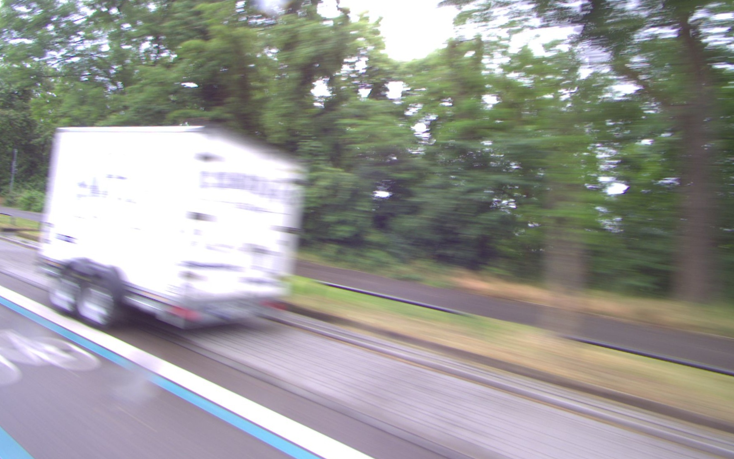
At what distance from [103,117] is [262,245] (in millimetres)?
18222

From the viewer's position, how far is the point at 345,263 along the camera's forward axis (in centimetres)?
1385

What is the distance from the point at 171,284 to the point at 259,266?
124cm

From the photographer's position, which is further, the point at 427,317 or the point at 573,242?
the point at 427,317

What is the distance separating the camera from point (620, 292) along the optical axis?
1103cm

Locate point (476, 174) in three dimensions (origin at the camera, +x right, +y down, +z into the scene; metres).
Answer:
(3.28, -1.59, 12.17)

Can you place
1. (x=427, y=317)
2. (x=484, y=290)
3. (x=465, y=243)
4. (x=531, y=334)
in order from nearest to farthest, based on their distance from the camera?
(x=531, y=334)
(x=427, y=317)
(x=484, y=290)
(x=465, y=243)

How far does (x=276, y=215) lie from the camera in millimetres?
5892

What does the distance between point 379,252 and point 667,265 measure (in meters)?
9.06

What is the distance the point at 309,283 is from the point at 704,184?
9.54m

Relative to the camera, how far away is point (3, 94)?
33874 millimetres

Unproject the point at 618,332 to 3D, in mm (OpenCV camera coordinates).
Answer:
(5036, 1989, 8041)

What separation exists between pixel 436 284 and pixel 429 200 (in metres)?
2.67

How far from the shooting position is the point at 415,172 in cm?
1408

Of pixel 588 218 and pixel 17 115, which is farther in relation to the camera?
pixel 17 115

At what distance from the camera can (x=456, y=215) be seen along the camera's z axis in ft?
41.7

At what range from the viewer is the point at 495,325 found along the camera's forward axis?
6852 mm

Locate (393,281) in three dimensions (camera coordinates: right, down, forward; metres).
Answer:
(0.80, 1.49, 12.19)

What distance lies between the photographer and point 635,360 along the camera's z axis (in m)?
5.55

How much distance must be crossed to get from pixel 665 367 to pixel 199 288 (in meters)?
6.16

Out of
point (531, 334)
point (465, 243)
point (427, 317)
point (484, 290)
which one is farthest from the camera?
point (465, 243)

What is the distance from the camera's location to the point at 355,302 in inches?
304

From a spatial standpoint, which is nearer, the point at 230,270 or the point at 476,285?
the point at 230,270
